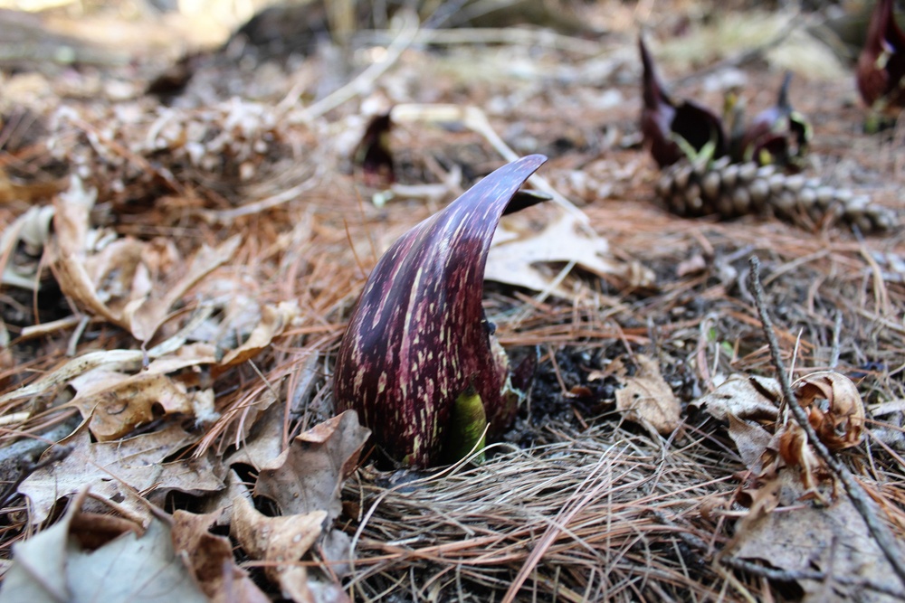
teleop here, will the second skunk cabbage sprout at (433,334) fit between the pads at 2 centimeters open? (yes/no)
no
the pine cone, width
2.9 centimeters
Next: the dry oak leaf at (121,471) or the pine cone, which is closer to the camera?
the dry oak leaf
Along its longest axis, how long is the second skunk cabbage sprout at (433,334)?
10.2 centimeters
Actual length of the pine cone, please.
14.4 centimeters
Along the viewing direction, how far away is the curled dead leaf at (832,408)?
19.9 centimeters
